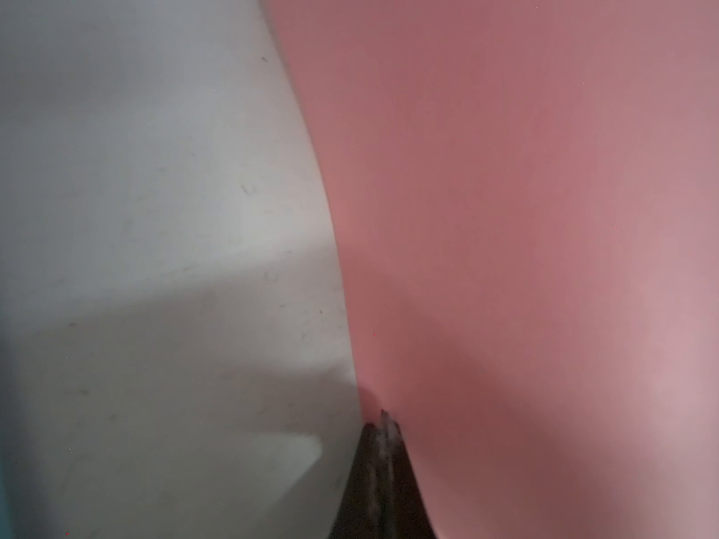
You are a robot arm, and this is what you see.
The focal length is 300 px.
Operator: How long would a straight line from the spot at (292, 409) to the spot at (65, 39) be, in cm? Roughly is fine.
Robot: 11 cm
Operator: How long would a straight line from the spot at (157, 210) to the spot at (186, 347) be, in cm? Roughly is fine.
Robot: 3 cm
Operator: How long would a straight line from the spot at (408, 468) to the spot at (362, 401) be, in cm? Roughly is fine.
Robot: 3 cm
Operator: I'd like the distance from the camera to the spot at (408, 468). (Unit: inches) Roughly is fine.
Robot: 3 in
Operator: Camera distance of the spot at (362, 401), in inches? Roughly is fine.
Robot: 4 in
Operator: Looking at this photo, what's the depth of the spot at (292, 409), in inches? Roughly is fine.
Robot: 4 in
